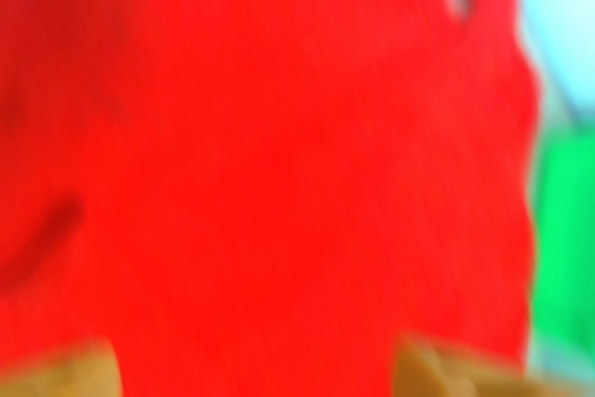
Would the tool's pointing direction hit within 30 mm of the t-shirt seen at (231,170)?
Yes
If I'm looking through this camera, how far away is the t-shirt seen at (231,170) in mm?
About 248 mm
